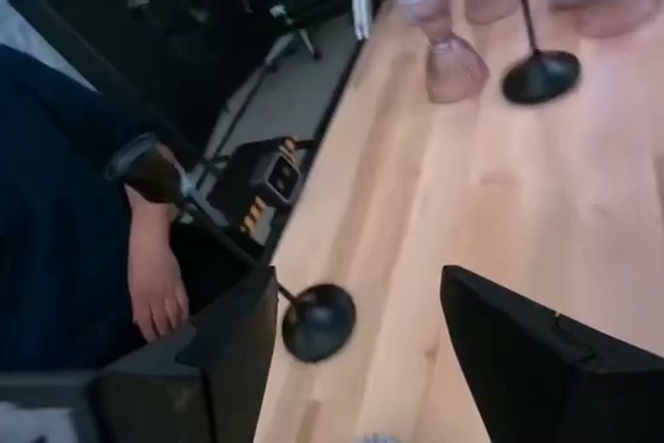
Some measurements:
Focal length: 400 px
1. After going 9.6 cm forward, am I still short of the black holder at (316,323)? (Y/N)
Y
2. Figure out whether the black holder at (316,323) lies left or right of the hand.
That's left.
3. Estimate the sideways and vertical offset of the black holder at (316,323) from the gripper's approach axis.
Shift 2.1 cm left and 12.8 cm down.
